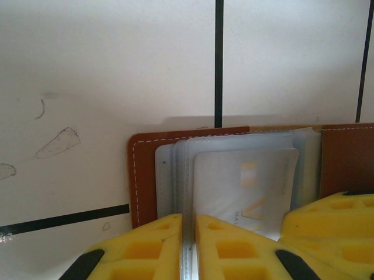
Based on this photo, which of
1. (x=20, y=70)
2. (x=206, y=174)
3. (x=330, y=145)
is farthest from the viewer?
(x=330, y=145)

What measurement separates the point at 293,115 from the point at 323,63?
0.034m

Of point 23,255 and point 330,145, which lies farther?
point 330,145

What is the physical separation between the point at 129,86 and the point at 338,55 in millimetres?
117

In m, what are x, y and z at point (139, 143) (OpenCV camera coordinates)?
(-0.018, 0.001, 0.090)

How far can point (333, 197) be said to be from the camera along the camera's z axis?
0.388ft

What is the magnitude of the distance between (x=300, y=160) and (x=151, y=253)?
0.086 meters

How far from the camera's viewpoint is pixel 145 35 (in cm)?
8.7

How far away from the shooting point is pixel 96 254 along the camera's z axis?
0.061 m

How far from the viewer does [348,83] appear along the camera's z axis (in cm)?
13.5

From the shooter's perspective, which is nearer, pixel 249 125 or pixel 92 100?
pixel 92 100

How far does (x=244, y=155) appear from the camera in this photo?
10.0 cm

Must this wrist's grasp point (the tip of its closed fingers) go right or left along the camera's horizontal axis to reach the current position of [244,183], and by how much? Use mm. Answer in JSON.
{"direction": "right", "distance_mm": 24}

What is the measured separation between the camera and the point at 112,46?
0.084 meters

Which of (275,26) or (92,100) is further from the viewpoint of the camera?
(275,26)

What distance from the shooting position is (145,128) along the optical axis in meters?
0.093

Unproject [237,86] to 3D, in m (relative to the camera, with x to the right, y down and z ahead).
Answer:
(0.024, -0.025, 0.106)

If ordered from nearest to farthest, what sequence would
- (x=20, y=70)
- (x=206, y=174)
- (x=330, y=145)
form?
(x=20, y=70) → (x=206, y=174) → (x=330, y=145)

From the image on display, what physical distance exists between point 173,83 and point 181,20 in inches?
0.97

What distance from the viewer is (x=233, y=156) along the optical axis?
98 millimetres

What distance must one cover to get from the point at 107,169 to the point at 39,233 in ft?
0.110

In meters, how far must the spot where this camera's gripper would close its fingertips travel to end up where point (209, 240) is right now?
0.027

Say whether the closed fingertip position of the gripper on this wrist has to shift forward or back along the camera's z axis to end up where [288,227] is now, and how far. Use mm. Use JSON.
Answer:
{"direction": "forward", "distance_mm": 18}

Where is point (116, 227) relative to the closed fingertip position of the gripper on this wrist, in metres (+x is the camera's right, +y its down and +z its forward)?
(-0.030, 0.002, 0.002)

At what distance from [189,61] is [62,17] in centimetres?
4.7

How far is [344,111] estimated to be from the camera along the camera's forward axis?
13.7 centimetres

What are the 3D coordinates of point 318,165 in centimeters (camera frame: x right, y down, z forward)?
(7.1, 1.3, 12.2)
